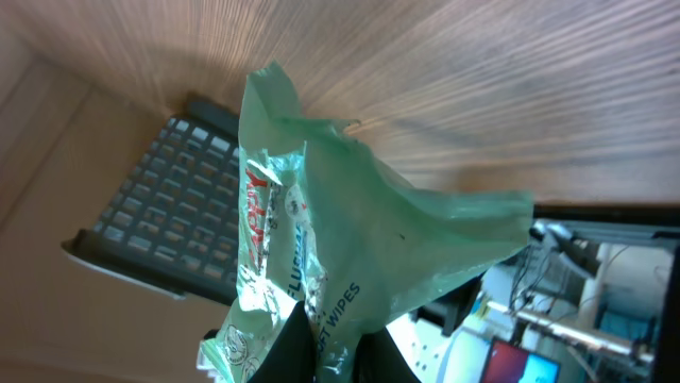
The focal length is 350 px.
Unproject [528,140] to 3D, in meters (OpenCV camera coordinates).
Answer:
(0.159, -0.041, 0.284)

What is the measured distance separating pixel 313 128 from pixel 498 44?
0.510 ft

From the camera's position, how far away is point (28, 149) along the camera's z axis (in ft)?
2.35

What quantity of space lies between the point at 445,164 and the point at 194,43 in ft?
1.00

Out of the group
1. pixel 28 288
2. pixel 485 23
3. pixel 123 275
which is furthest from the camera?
pixel 28 288

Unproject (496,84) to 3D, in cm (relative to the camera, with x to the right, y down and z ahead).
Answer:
(11.0, -7.2, 23.5)

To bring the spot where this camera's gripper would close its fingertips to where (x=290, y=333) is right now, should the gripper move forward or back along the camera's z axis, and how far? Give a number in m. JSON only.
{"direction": "back", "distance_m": 0.023}

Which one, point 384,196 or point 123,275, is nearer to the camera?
point 384,196

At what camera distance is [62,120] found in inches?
28.70

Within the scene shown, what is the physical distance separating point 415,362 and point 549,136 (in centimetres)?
35.4

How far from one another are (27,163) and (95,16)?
0.51 m

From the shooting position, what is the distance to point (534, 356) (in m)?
1.53

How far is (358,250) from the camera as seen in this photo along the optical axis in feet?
0.28

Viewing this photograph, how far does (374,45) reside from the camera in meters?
0.25

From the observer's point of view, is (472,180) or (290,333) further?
(472,180)

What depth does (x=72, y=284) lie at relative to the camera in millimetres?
774

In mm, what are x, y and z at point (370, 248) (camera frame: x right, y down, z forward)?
(8, 14, 86)

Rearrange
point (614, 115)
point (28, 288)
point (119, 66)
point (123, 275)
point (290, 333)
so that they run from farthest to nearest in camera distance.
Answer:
point (28, 288) → point (119, 66) → point (123, 275) → point (614, 115) → point (290, 333)

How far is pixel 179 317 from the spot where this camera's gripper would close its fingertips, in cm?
89.3

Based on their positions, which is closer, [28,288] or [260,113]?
[260,113]

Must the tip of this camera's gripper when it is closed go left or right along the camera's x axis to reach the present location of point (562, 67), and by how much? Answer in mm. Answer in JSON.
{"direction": "right", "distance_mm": 132}

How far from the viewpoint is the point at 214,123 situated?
54.1cm

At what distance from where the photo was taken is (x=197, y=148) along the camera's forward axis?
521 mm

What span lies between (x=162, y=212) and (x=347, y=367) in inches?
19.06

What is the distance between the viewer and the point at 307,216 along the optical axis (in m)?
0.09

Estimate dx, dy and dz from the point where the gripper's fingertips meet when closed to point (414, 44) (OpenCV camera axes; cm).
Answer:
(5.3, -13.3, 13.6)

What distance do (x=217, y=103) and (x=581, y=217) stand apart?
0.50m
